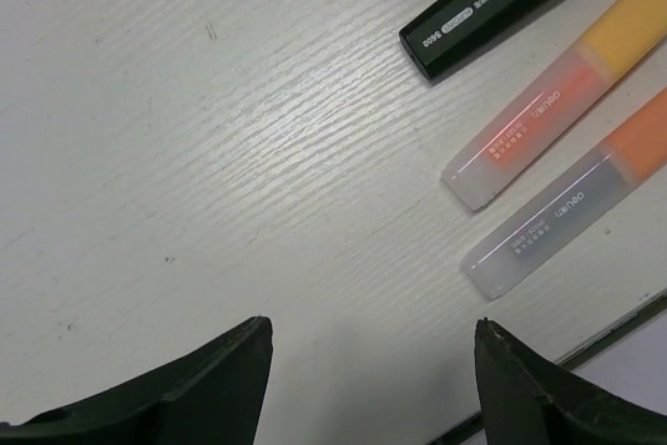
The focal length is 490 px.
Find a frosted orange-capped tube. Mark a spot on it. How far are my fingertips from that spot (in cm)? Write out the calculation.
Where the fingertips would meet: at (370, 330), depth ≈ 14.9 cm
Frosted orange-capped tube: at (653, 5), depth ≈ 19.1 cm
Ahead = object depth - fingertip depth = 19.1 - 14.9 = 4.2 cm
Right of the fingertips ≈ 11.0 cm
Down from the fingertips ≈ -12.3 cm
Distance = sqrt(ahead^2 + right^2 + down^2) = sqrt(4.2^2 + 11.0^2 + (-12.3)^2) = 17.0 cm
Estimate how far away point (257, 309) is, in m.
0.215
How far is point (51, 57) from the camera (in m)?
0.205
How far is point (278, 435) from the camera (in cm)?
22.0
